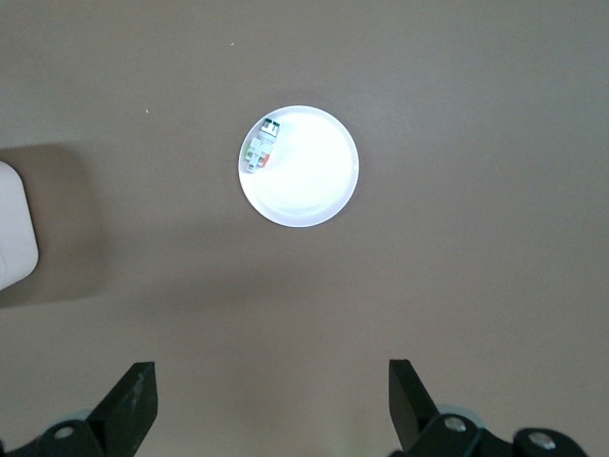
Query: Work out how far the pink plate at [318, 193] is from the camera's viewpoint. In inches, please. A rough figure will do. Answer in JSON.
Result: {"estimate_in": 25}
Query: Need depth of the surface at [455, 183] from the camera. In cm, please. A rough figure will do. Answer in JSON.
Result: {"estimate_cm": 62}
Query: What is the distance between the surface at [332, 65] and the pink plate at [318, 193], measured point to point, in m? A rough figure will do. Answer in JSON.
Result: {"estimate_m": 0.19}
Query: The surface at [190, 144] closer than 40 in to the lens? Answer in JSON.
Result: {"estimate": true}
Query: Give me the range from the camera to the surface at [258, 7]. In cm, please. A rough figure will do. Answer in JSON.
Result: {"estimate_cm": 58}
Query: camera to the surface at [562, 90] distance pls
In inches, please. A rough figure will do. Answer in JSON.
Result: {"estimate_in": 24}
